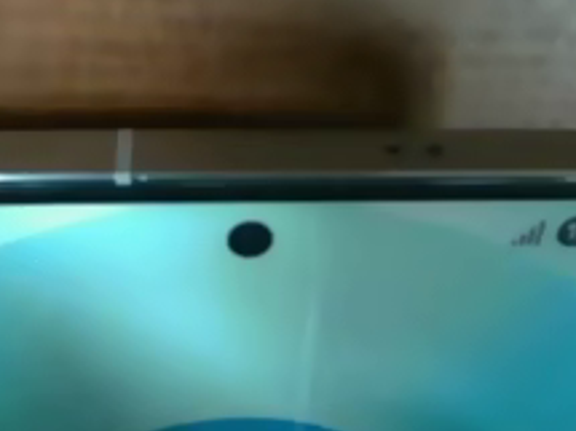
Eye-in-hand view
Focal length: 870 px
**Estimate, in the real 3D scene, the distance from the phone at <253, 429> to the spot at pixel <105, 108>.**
3.0cm

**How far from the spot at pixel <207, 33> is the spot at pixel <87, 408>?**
3.3cm

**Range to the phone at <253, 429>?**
7.4cm

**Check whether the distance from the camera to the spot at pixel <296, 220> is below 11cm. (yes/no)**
Yes

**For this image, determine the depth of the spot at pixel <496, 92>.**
8.6cm

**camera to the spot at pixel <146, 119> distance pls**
7.5cm

